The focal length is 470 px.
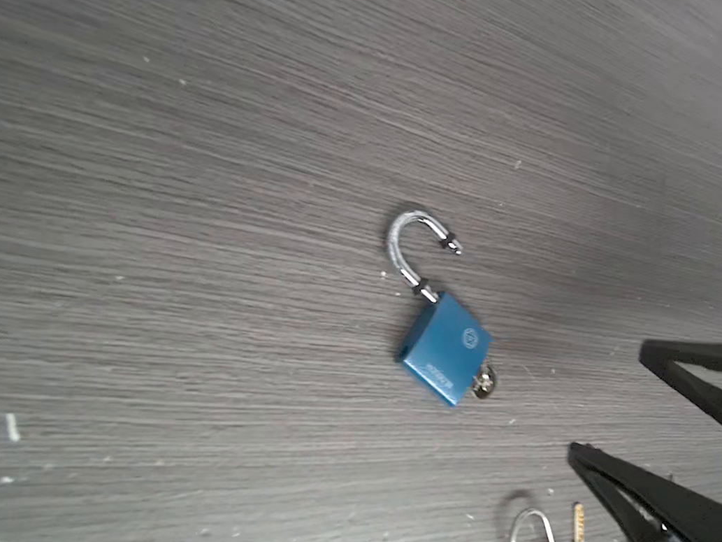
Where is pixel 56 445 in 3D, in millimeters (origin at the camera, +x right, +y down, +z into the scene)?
(-116, 64, 194)

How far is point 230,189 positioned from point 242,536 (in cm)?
14.8

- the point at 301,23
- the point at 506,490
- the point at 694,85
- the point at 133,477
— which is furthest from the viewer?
the point at 694,85

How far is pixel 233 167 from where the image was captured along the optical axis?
0.745 ft

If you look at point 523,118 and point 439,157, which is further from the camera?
point 523,118

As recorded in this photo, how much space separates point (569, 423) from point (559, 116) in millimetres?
189

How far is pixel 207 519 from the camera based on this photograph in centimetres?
21.0

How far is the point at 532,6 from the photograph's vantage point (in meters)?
0.303

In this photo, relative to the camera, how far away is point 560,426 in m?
0.284

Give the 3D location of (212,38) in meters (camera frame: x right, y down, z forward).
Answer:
(-0.065, -0.097, 0.229)

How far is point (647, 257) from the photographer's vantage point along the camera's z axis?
0.327 m

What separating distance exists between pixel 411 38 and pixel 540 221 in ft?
0.417

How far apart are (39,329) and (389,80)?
19.3 centimetres

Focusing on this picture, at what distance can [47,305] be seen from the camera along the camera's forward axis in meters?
0.198

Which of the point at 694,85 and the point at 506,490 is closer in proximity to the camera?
the point at 506,490

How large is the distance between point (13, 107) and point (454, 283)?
20.7 centimetres

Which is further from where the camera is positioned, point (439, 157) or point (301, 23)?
point (439, 157)

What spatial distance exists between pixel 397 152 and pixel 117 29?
0.435 feet

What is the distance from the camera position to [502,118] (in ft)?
0.940

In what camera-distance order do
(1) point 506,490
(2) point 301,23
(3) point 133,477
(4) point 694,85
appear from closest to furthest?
(3) point 133,477, (2) point 301,23, (1) point 506,490, (4) point 694,85

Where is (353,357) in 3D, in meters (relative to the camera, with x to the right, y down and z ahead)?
(-0.002, 0.042, 0.240)

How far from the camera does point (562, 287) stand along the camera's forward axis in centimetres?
29.4

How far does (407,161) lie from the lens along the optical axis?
0.261 metres
